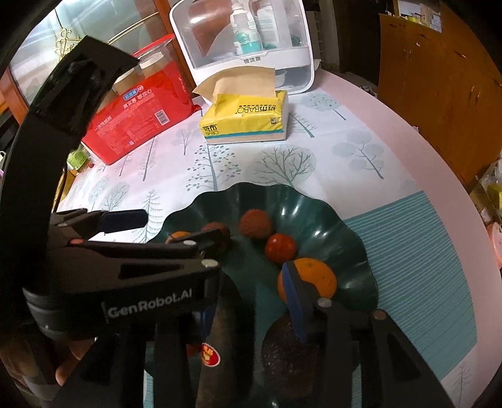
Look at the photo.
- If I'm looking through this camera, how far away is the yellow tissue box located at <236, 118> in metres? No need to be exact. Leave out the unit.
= 0.25
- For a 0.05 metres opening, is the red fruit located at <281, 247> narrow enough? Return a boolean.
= true
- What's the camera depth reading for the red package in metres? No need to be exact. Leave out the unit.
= 0.33
